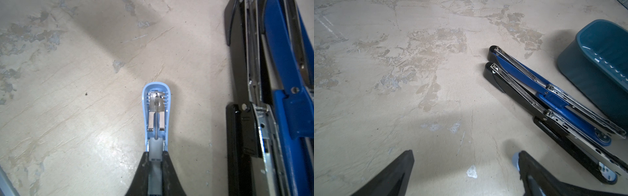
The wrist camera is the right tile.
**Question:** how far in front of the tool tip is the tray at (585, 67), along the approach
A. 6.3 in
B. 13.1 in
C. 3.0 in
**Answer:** A

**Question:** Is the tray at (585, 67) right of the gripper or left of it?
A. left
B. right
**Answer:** B

